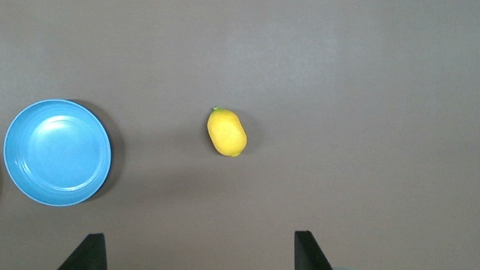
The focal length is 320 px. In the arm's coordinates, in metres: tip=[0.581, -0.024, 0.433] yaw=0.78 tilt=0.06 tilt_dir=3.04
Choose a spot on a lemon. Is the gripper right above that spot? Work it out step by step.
Lemon: at (224, 126)
Where the gripper would land: (222, 140)
Offset right in the picture ≈ 0.003 m
Offset up in the picture ≈ 0.022 m
Picture right, in the arm's axes = (cos(yaw), sin(yaw)) = (cos(0.78), sin(0.78)) = (0.711, 0.703)
Picture up, in the arm's axes = (-sin(yaw), cos(yaw)) = (-0.703, 0.711)
Move = offset right × picture right + offset up × picture up = 0.003 × (0.711, 0.703) + 0.022 × (-0.703, 0.711) = (-0.013, 0.018) m
Goal = tip + move = (0.581, -0.024) + (-0.013, 0.018) = (0.568, -0.006) m
Length of the move = √((-0.013)² + 0.018²) = 0.022 m
Lined up (within 0.02 m)? 0.022 ≥ 0.02, so no
